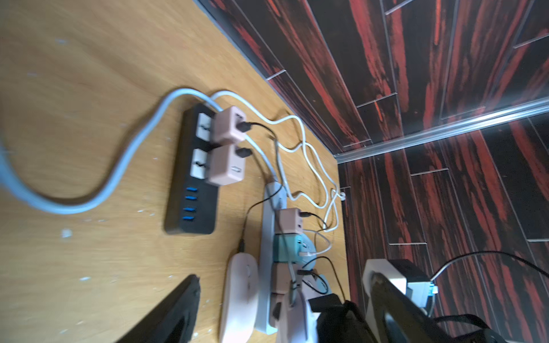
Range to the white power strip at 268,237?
Around 334mm
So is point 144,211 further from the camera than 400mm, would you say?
No
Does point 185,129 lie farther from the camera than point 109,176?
Yes
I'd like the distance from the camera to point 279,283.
Around 296mm
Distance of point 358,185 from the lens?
Around 798mm
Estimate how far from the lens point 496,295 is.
Around 515mm
